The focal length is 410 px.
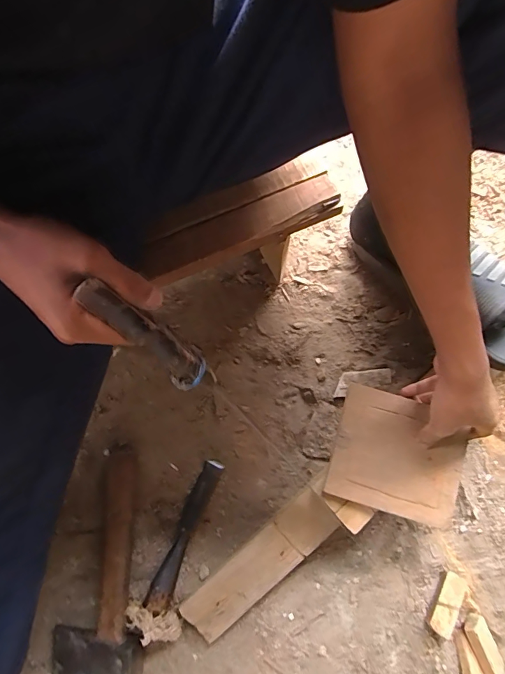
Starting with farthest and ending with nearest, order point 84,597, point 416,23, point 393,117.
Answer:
1. point 84,597
2. point 393,117
3. point 416,23

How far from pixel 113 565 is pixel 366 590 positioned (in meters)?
0.311

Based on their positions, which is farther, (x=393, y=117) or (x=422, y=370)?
(x=422, y=370)

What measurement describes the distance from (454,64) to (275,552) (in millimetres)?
490

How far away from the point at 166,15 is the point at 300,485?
50.0 centimetres

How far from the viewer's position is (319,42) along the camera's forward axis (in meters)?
0.265

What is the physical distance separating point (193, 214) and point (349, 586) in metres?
0.479

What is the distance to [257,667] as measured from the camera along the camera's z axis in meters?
0.494

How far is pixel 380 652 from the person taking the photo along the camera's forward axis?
19.39 inches

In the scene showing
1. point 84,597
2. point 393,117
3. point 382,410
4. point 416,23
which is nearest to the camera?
point 416,23

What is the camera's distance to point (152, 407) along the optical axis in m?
0.540

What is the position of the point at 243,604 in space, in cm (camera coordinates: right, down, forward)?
(-1.0, 31.7, 49.0)

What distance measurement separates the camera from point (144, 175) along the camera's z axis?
0.340m

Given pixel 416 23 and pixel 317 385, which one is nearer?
pixel 416 23

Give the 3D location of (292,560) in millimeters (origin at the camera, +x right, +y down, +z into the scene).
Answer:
(48, 265, 490)

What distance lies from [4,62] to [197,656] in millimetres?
614

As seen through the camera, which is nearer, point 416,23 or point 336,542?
point 416,23

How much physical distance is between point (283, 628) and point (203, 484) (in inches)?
7.80

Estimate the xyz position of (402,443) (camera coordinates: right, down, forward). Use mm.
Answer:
(166, 118, 456)

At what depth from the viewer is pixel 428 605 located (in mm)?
505

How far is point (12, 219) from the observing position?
0.847 ft

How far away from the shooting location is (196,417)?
1.779 feet

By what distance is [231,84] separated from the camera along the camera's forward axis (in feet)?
0.982
